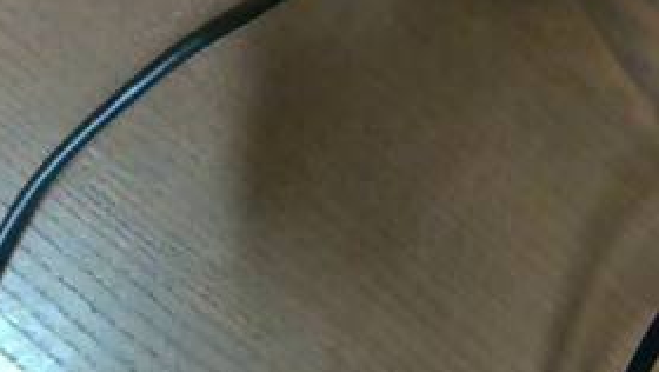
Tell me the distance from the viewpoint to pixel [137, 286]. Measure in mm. 204
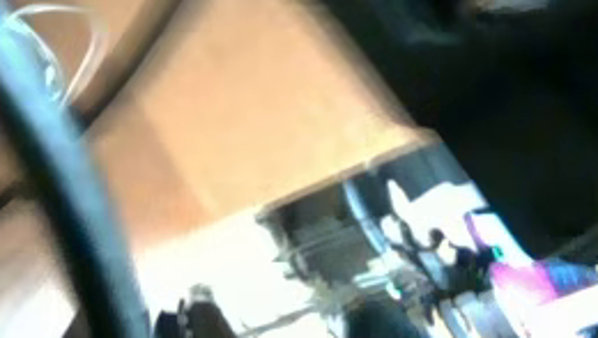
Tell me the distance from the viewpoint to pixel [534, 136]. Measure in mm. 116
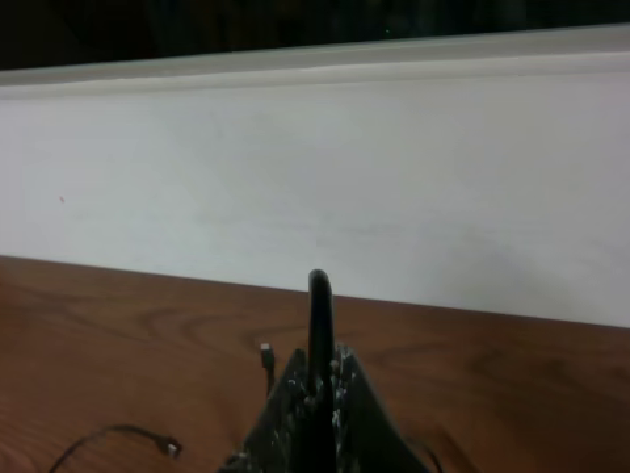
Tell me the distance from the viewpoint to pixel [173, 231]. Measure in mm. 713
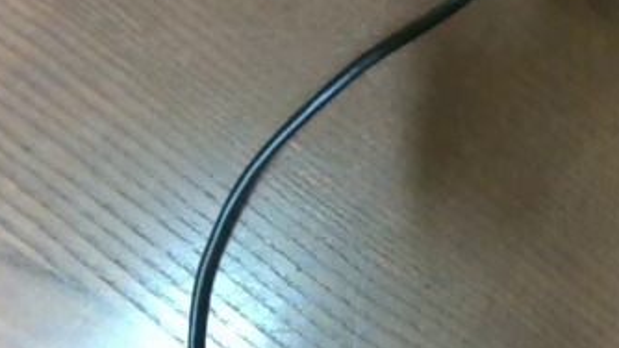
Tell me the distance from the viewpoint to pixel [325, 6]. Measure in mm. 208
